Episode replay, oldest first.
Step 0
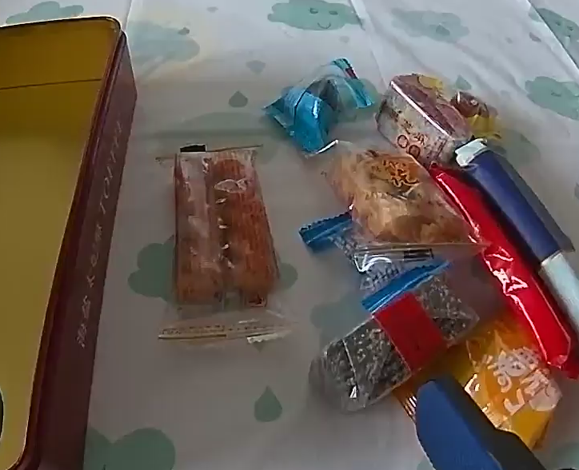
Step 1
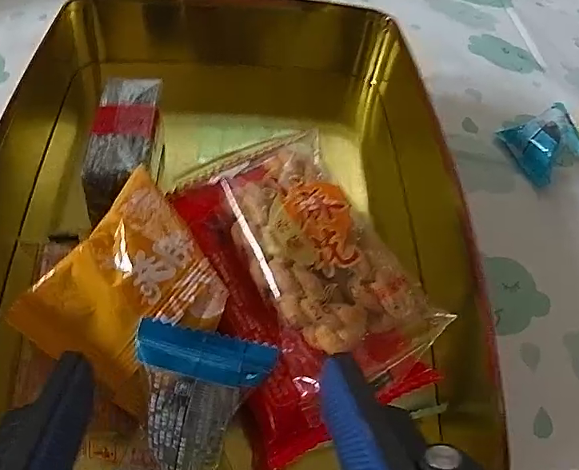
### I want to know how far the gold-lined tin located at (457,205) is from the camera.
0.175 m.

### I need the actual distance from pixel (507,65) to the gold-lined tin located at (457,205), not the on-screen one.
0.216 m.

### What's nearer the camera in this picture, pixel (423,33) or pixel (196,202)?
Pixel (196,202).

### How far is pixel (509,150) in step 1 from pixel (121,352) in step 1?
0.241 m.

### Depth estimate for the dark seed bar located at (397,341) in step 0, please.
0.169 m.

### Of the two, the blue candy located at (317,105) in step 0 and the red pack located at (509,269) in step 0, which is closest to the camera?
The red pack.

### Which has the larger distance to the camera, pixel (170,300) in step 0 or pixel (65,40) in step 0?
Pixel (65,40) in step 0.

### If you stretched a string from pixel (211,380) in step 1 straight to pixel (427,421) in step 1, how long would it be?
0.085 m.

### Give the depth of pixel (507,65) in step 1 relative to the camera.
0.327 m.

